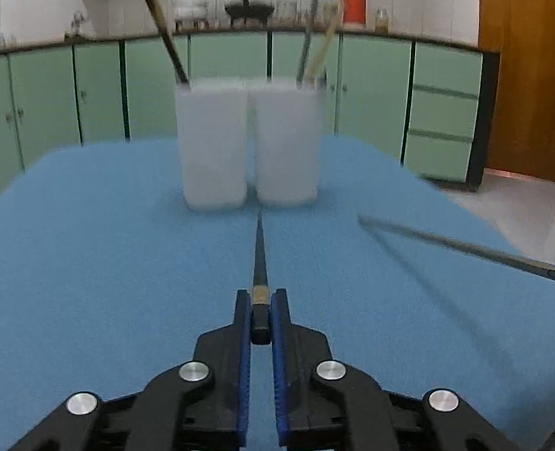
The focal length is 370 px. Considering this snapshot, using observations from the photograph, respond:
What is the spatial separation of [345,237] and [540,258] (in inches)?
53.89

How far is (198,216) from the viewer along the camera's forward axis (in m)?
0.346

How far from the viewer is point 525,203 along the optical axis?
1715 mm

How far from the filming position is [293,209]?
14.51 inches

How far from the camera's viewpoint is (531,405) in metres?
0.152

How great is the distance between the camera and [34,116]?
4.388 feet

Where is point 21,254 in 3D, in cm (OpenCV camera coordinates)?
(-22.5, 2.9, 26.4)

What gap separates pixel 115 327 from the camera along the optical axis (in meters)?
0.206

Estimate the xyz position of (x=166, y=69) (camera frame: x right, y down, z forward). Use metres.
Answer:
(-0.632, -0.892, 1.879)

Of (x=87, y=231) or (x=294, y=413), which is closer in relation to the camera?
(x=294, y=413)

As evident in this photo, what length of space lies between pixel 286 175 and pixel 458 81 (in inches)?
63.76

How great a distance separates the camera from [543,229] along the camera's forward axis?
1437 mm

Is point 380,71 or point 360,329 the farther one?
point 380,71

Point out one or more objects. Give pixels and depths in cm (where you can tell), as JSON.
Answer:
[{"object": "blue-covered table", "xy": [53, 289], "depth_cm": 22.9}, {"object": "gold band", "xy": [261, 294]}]

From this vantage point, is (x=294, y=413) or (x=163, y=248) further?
(x=163, y=248)

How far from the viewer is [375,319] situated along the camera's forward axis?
226 mm

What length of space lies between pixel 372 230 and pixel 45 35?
243.2 centimetres

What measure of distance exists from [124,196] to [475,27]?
7.726 feet
